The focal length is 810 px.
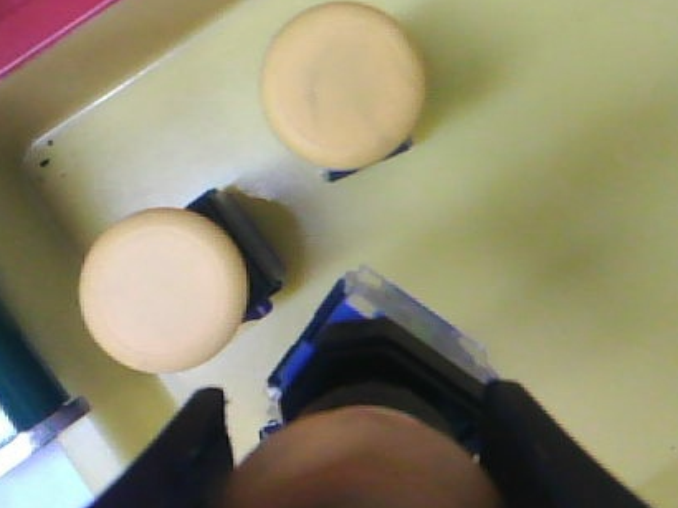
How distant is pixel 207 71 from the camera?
0.858 ft

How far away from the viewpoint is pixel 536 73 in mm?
258

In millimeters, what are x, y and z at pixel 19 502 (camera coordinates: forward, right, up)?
(275, -105, -82)

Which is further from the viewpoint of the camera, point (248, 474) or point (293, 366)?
point (293, 366)

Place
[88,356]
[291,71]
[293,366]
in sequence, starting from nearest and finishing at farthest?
[293,366] < [291,71] < [88,356]

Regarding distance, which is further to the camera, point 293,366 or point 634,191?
point 634,191

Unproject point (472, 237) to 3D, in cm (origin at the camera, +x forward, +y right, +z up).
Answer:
(26.3, 4.3, 0.5)

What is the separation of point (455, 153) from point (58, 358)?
0.440ft

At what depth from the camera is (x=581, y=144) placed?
26.0cm

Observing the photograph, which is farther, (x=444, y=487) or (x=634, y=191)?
(x=634, y=191)

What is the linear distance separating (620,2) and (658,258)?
0.083m

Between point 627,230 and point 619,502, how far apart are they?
193 mm

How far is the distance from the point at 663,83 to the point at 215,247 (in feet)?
0.516

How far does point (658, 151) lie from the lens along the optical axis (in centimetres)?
25.9

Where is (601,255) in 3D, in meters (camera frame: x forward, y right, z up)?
(0.262, 0.085, 0.000)

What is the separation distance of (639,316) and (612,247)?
0.079 feet

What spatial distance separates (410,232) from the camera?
0.264 meters

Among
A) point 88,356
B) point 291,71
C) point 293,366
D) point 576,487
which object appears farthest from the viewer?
point 88,356

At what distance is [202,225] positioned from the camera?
7.48 inches

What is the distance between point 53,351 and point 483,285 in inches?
5.18

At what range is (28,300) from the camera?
8.97 inches

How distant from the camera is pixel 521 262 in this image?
0.263 metres

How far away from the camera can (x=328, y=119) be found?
185 mm
